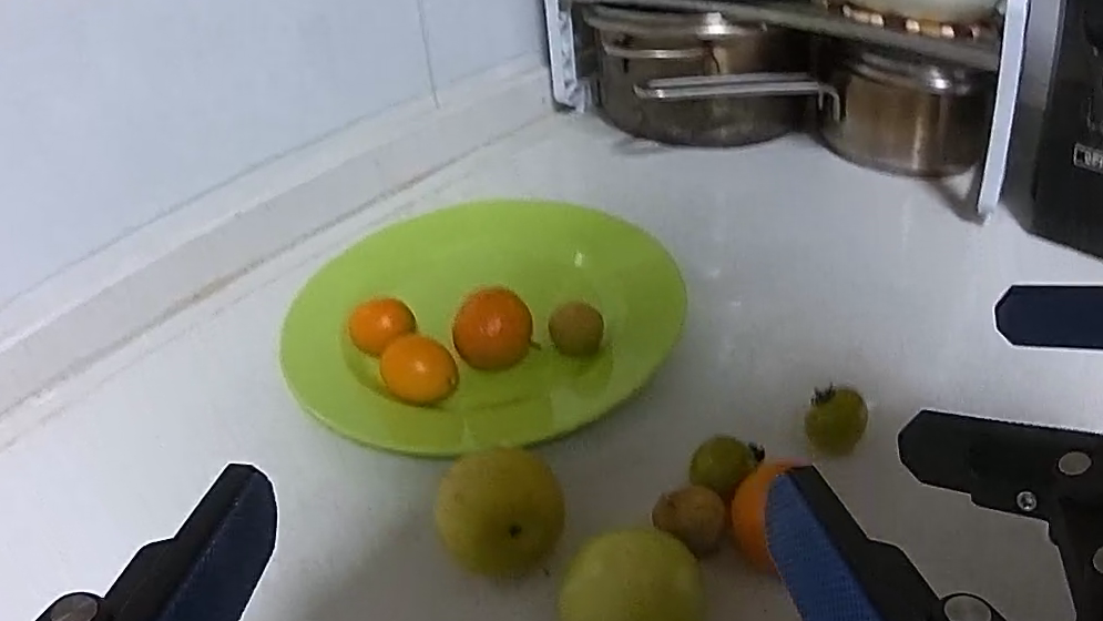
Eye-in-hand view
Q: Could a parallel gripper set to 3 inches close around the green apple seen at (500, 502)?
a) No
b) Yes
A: b)
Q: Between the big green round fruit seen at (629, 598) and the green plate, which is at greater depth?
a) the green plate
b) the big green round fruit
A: a)
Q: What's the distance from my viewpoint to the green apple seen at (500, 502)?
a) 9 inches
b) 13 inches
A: a)
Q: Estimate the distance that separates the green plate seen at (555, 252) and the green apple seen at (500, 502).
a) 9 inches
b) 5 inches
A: a)
